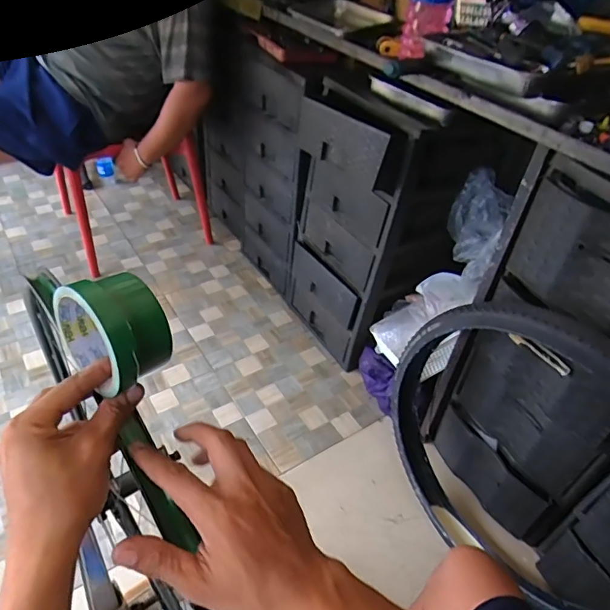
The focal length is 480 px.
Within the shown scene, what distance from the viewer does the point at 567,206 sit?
29.90 inches

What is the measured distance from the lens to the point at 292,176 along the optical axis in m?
1.44

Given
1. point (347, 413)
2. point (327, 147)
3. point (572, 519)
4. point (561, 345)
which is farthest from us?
point (347, 413)

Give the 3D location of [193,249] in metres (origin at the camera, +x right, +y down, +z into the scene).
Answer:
(-0.441, -0.220, 1.911)

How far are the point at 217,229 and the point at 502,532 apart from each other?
63.09 inches

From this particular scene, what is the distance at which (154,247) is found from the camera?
195.6cm

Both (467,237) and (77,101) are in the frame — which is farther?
(77,101)

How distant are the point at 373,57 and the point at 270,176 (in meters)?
0.59

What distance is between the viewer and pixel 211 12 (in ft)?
4.76

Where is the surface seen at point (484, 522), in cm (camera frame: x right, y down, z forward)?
(43.6, 52.8, 116.8)

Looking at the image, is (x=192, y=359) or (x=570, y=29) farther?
(x=192, y=359)

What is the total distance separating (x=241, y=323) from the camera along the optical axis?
163.1 centimetres

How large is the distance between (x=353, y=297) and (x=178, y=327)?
628mm

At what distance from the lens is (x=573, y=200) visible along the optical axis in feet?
2.46

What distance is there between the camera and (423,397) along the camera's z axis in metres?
1.25

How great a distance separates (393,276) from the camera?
1.35m

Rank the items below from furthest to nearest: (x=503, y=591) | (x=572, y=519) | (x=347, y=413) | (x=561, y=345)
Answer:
(x=347, y=413), (x=572, y=519), (x=561, y=345), (x=503, y=591)

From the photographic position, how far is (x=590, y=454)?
0.91m

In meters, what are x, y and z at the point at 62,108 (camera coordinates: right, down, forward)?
(-0.688, -0.559, 1.365)

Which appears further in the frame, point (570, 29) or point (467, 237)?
point (467, 237)

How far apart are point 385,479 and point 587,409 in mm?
566

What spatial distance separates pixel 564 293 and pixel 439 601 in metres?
0.52

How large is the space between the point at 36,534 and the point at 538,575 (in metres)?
1.12
